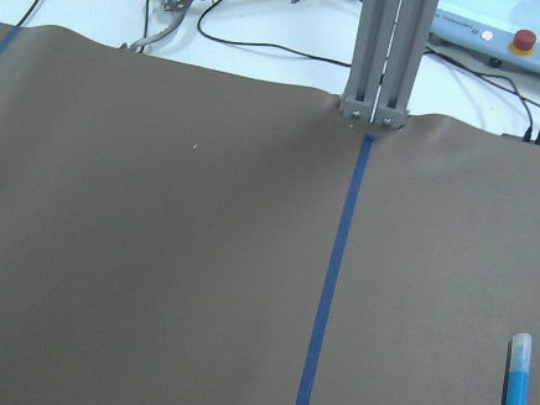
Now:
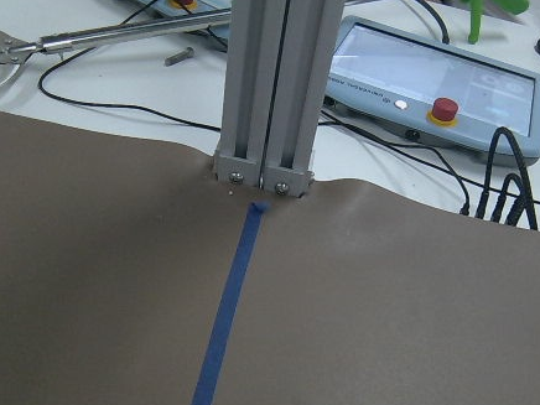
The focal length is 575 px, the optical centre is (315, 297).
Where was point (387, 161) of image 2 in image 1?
[470, 86]
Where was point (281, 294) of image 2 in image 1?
[385, 198]
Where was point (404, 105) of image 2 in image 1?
[490, 36]
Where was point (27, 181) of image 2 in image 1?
[220, 119]
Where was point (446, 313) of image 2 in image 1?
[496, 214]
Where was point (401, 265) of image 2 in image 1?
[468, 179]
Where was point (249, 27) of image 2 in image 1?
[372, 19]
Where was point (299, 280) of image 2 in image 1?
[396, 189]
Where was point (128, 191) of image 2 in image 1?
[283, 125]
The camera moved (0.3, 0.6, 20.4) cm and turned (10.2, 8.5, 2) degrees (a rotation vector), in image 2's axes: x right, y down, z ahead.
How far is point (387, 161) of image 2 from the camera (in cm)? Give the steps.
In image 1: (470, 86)
Lens distortion: small
Corrected for the turn = (470, 86) rotated by (-10.2, -8.5, -2) degrees = (371, 197)
Parallax in y = 197 - 161 = 36 px
Pixels from centre = 197 - 297 = -100 px
Depth = (focal length * move down - pixels from centre * move ahead) / parallax = (575 * 0.6 - (-100) * 20.4) / 36 = (345 - (-2040)) / 36 = 2385 / 36 = 66.2 cm
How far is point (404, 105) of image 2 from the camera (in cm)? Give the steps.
In image 1: (490, 36)
Lens distortion: small
Corrected for the turn = (490, 36) rotated by (-10.2, -8.5, -2) degrees = (386, 153)
Parallax in y = 153 - 105 = 48 px
Pixels from centre = 153 - 297 = -144 px
Depth = (focal length * move down - pixels from centre * move ahead) / parallax = (575 * 0.6 - (-144) * 20.4) / 48 = (345 - (-2937.6)) / 48 = 3282.6 / 48 = 68.4 cm
